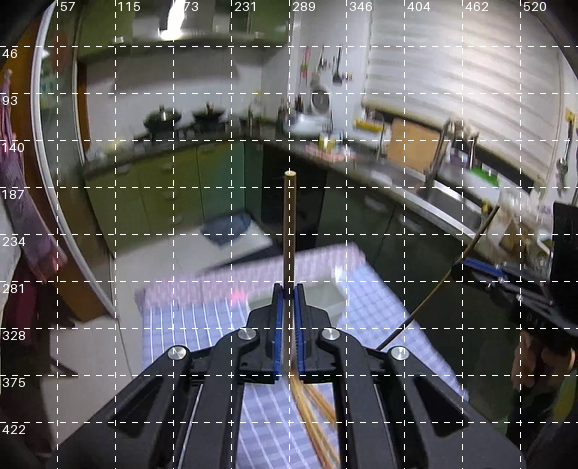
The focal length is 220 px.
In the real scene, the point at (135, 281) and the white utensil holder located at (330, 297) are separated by 156.5 centimetres, point to point.
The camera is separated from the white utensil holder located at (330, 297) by 35.3 centimetres.
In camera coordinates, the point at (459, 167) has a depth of 97.2 centimetres.
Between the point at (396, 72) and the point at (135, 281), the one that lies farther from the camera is the point at (135, 281).
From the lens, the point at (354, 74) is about 127.6 centimetres away.
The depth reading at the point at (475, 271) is 13.3 centimetres.
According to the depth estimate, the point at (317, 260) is 61.8 centimetres from the camera.
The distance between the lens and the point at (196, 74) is 151.1 centimetres.
